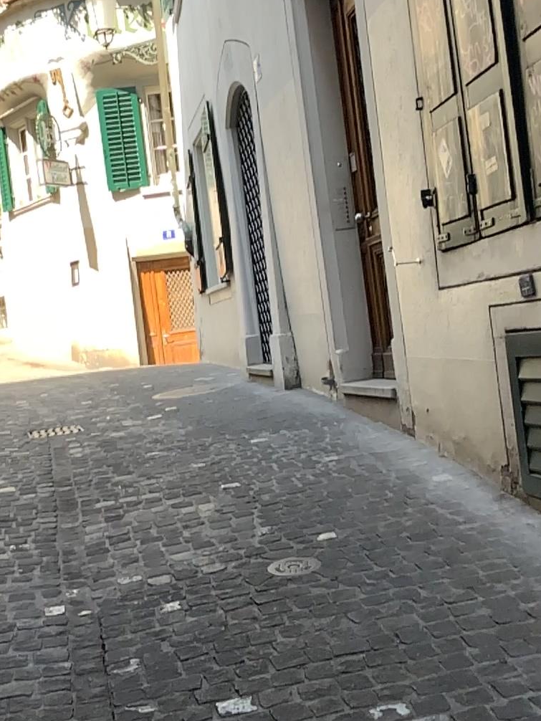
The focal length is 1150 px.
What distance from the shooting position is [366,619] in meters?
3.48

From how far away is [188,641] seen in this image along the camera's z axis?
347 cm

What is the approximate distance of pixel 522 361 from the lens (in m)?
4.31

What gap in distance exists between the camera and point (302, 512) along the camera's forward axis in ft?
15.6

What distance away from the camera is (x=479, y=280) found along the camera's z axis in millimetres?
4627

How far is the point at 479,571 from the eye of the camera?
3813 millimetres

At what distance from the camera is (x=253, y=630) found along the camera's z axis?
11.5 ft
